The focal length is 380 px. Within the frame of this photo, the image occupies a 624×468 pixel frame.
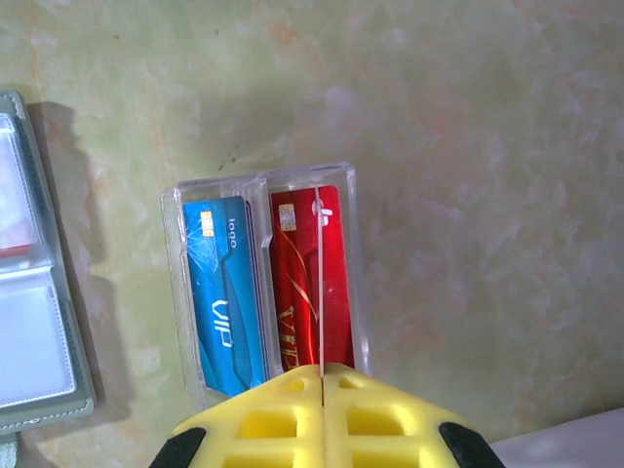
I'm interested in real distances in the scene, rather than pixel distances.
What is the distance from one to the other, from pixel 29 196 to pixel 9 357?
0.251 feet

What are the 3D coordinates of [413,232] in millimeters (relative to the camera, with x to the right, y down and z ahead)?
(53, -1, 204)

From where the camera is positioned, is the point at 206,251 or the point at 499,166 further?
the point at 499,166

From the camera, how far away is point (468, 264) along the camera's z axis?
0.208m

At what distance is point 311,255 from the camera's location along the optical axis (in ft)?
0.483

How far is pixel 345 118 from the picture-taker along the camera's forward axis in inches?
7.72

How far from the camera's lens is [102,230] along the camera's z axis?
0.187 m

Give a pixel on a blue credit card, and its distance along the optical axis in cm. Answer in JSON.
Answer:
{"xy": [222, 288], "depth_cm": 16.0}

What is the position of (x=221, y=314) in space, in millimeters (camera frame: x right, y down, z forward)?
(-40, 34, 163)

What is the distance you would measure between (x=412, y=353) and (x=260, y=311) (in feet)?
0.336

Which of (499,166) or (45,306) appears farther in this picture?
(499,166)

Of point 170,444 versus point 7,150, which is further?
point 7,150

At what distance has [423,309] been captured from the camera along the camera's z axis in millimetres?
207

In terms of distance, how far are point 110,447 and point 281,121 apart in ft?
0.619

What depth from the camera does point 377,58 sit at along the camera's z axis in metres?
0.196

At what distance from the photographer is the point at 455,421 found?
0.064m

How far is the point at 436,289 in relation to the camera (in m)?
0.207

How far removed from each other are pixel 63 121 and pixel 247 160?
89mm

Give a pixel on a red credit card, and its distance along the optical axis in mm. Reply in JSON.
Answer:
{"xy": [297, 283], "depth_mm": 153}

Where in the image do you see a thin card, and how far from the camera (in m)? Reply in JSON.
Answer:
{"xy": [320, 277], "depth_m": 0.141}
